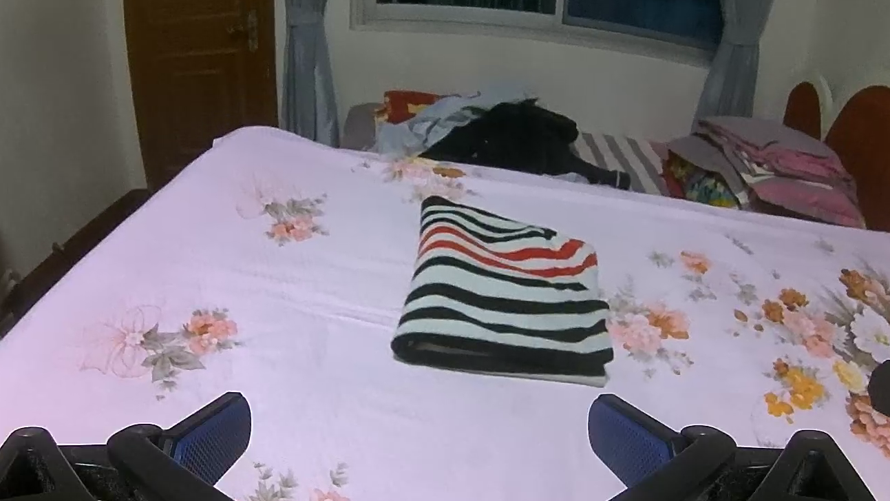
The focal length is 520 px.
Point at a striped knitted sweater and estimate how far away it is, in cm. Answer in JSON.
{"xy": [504, 296], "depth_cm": 56.6}
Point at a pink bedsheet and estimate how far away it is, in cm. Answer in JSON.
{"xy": [263, 278], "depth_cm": 60.3}
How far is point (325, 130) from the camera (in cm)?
212.0
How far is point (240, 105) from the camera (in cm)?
219.1
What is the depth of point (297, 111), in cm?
207.2
